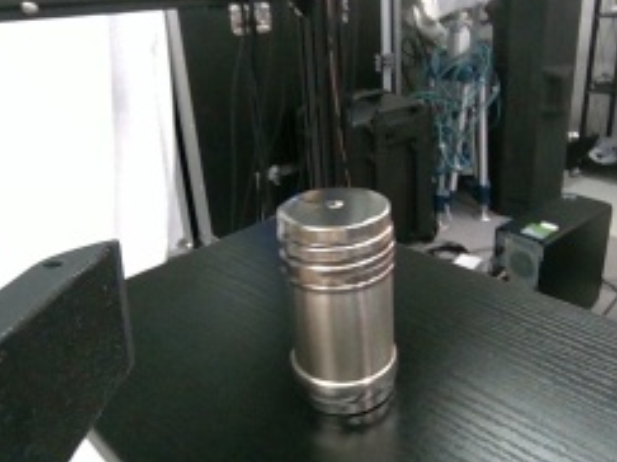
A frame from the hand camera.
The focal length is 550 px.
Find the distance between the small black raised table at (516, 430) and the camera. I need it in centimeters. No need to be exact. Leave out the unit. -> 20
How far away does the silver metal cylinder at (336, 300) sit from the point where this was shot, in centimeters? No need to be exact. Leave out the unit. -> 19
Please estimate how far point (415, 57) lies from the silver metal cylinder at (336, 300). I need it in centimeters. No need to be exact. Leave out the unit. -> 257
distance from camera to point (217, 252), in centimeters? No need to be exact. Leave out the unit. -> 35
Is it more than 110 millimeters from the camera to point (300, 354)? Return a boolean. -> true
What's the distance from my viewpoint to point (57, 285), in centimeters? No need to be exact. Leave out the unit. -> 8
